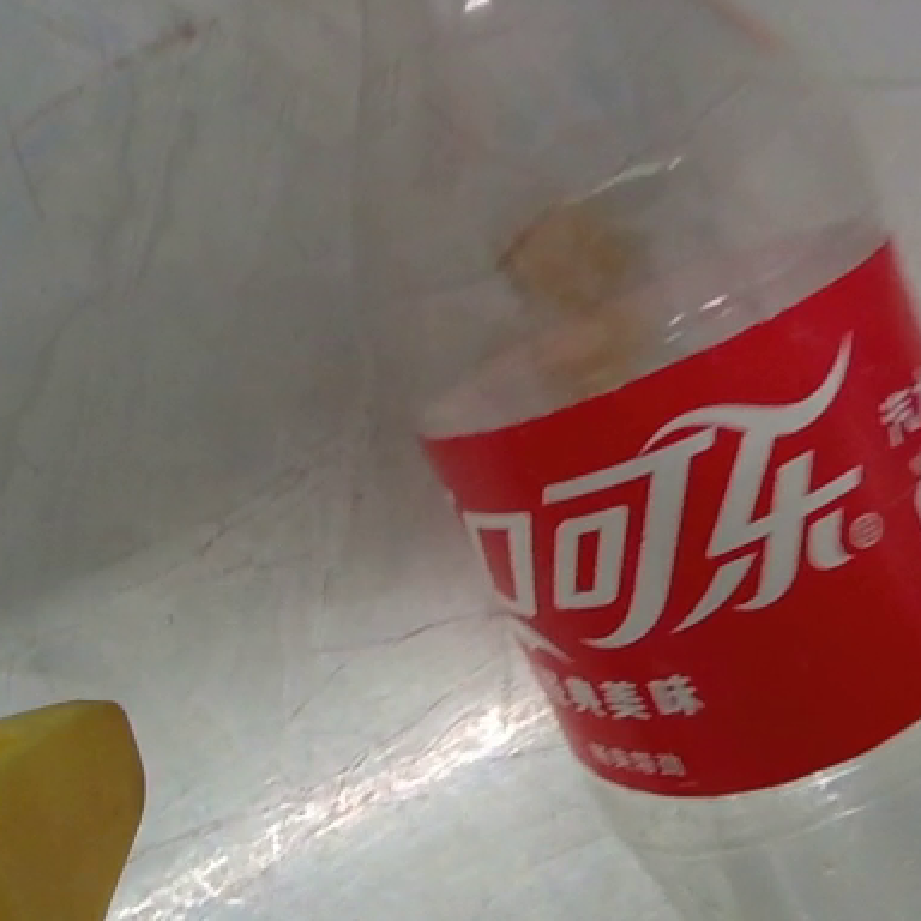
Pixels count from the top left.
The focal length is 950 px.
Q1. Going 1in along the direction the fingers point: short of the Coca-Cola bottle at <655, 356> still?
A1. no

